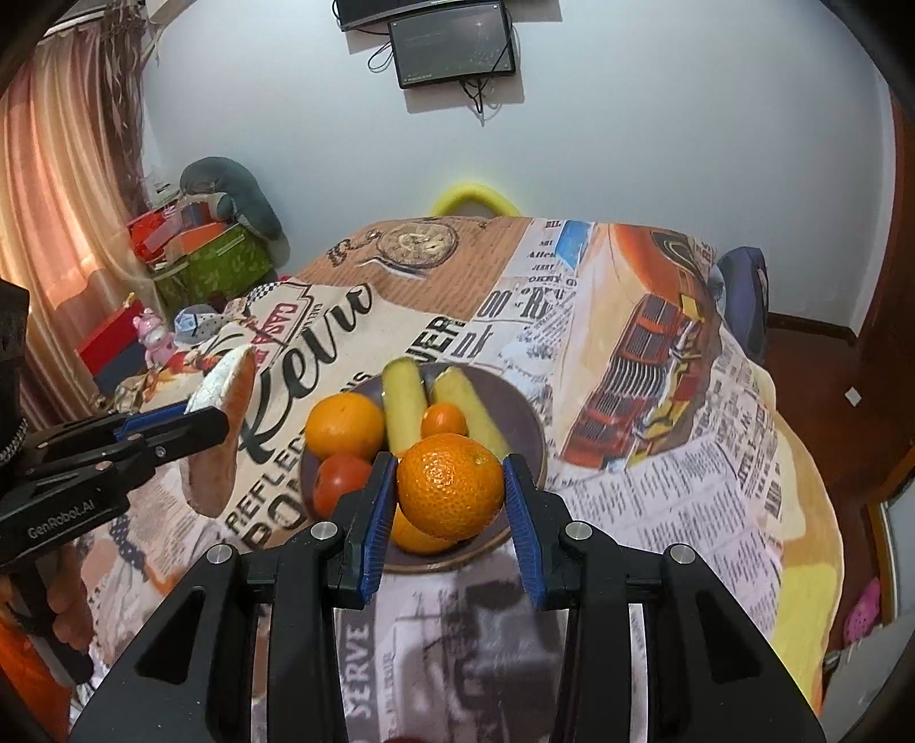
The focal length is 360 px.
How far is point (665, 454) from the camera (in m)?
0.233
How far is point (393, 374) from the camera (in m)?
0.297
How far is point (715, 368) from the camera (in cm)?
28.9
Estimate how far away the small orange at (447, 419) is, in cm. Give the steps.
Actual size: about 2.9 cm
Edges: (421, 421), (465, 418)
Size in the image = sqrt((465 - 421)^2 + (421 - 418)^2) = 44 px
Distance = focal length * actual size / size in the image = 360 * 2.9 / 44 = 23.7 cm
